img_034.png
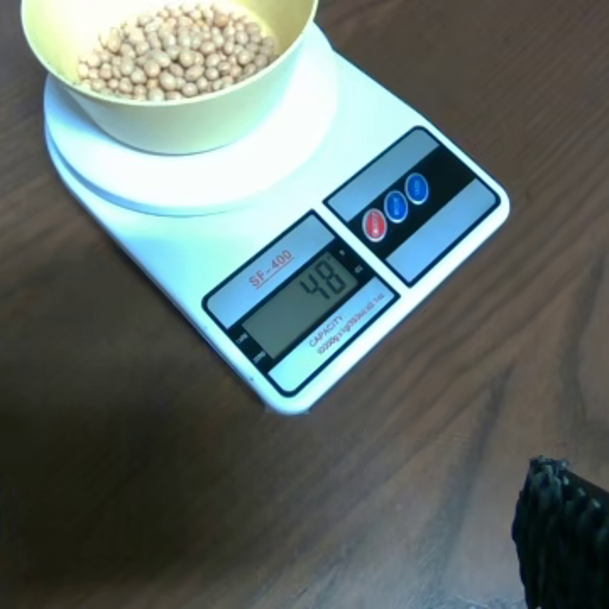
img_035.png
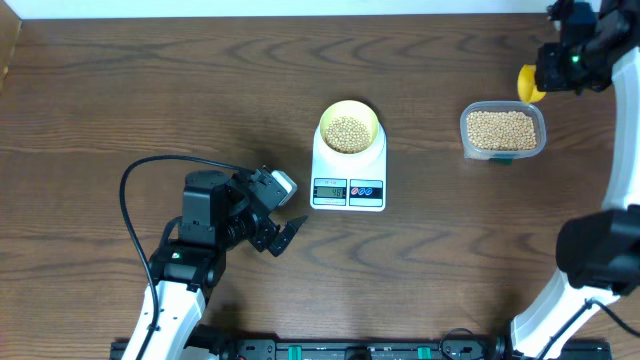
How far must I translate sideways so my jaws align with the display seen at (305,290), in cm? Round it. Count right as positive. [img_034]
2
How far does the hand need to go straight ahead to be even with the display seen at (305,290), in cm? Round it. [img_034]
14
